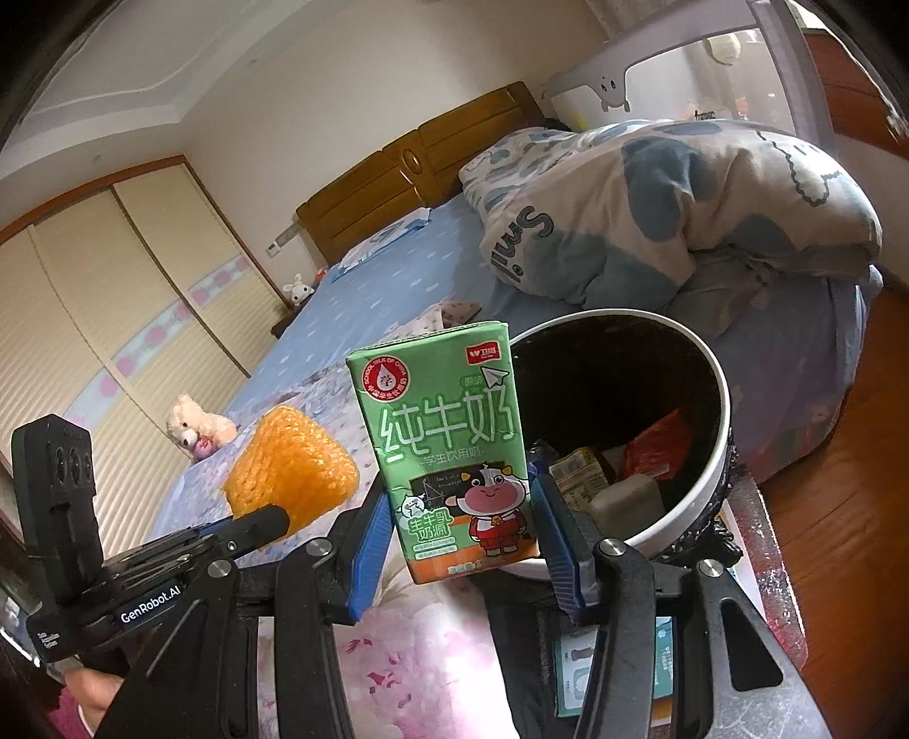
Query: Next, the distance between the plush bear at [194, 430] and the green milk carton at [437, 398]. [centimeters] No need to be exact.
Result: about 83 cm
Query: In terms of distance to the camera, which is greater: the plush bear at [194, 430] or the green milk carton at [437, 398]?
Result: the plush bear
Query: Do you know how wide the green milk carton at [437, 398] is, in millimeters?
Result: about 43 mm
